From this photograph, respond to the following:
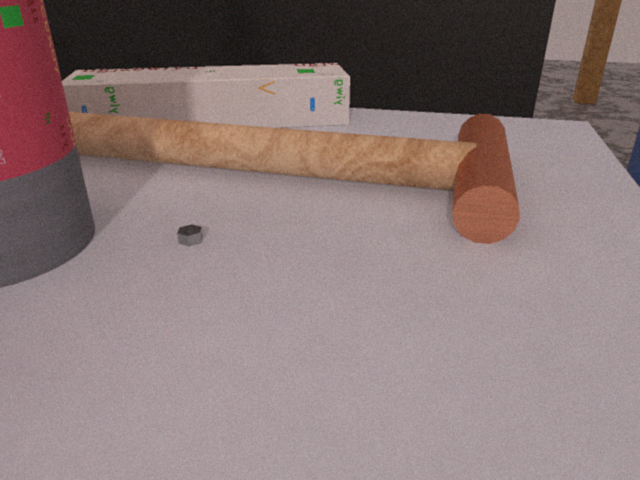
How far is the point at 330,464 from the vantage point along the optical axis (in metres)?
0.128

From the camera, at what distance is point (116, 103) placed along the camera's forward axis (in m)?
0.346

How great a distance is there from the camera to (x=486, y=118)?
29.7cm

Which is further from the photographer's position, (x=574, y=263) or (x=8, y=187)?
(x=574, y=263)

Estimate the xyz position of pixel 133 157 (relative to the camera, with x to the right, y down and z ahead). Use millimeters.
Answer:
(-107, -47, 302)

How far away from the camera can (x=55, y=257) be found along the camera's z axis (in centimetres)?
20.6

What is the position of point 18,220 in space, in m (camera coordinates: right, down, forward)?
(-0.109, -0.007, 0.190)

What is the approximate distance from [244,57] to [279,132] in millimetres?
478

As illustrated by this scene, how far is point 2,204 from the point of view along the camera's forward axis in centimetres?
18.4

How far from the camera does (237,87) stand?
1.155ft

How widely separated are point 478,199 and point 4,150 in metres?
0.176

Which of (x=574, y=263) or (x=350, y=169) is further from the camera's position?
(x=350, y=169)

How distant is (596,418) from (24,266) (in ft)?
0.644

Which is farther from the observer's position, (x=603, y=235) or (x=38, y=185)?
(x=603, y=235)

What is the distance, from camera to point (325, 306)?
0.185m

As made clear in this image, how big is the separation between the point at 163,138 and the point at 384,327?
0.586 feet

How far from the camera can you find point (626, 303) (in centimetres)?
18.7
